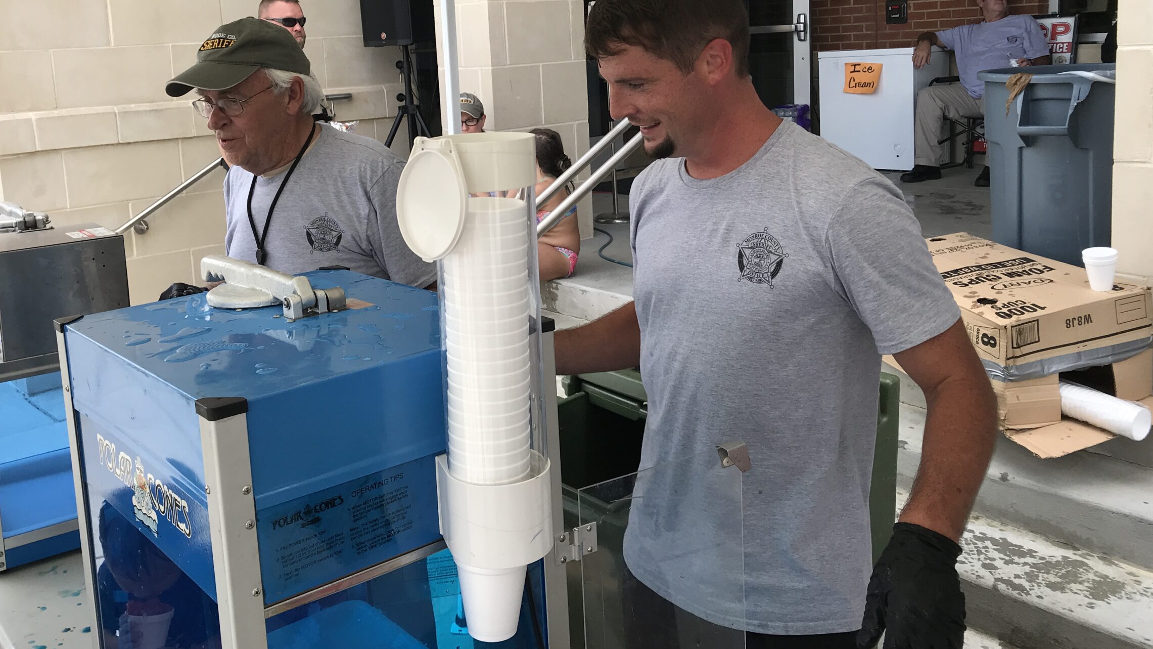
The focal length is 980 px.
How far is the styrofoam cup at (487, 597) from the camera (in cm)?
94.9
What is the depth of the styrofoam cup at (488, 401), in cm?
89.1
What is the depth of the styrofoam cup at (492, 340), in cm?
86.6
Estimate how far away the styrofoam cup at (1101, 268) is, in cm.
318.4
